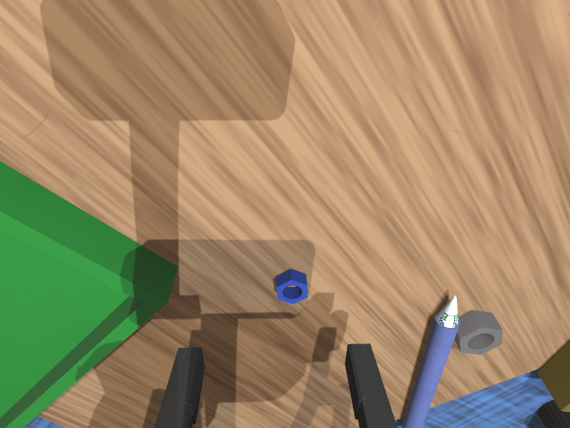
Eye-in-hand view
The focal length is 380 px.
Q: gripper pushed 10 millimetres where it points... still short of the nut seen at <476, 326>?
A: yep
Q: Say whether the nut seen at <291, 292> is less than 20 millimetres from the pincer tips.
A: nope
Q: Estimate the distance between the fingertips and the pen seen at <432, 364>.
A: Right now, the pen seen at <432, 364> is 96 millimetres from the gripper tips.
